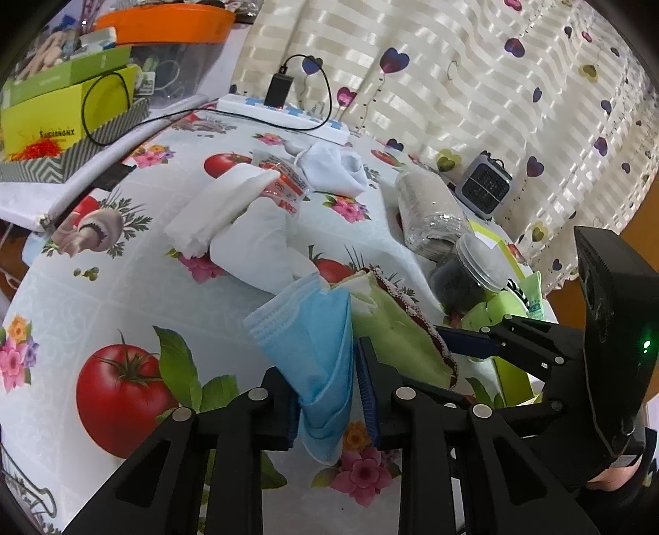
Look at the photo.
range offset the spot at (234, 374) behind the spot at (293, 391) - 4.6 cm.
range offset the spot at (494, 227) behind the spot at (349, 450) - 41.7 cm.
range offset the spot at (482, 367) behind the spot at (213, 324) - 6.6 cm.
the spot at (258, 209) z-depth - 16.7 cm.
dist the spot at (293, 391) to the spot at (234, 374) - 6.3 cm.
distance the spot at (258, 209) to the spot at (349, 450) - 16.6 cm.
